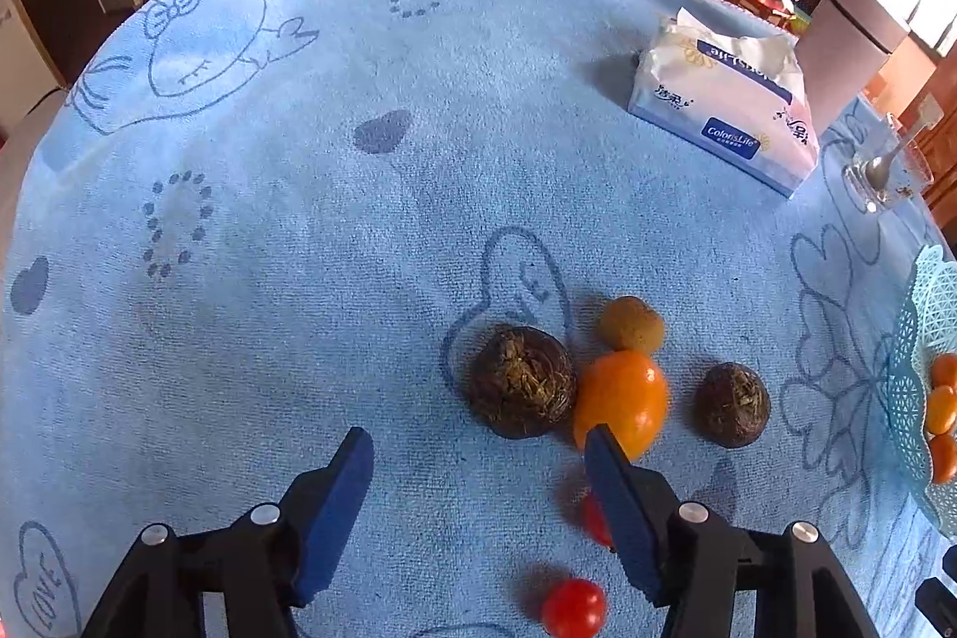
- Before I do anything, I need to know how wide the dark brown fruit at x=521, y=382 is. Measure in meters.
- To fit around the dark brown fruit at x=521, y=382, the fingers should spread 0.041m.
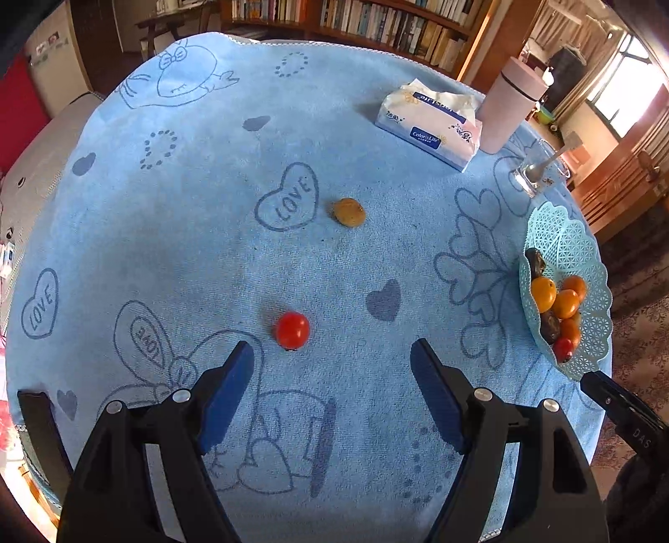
- Before I do anything, I need to know how wide the loose red tomato at x=292, y=329 is. Measure in meters.
- To fit around the loose red tomato at x=292, y=329, the fingers should spread 0.027m.
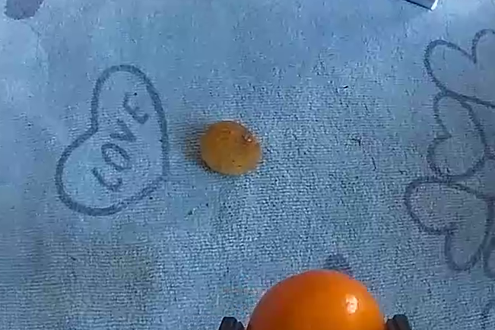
- Before I do anything, I need to know how wide the small brown fruit at x=230, y=147 is. Measure in meters.
- To fit around the small brown fruit at x=230, y=147, the fingers should spread 0.029m.
